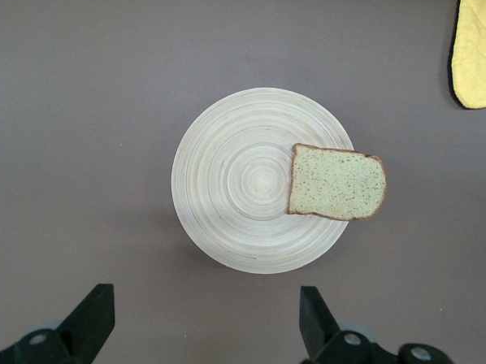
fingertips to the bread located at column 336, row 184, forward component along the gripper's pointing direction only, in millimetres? 322 mm
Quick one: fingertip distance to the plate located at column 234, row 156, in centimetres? 37 cm
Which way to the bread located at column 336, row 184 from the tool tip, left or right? right
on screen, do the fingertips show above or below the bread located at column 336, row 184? below
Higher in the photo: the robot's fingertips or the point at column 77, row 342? the robot's fingertips
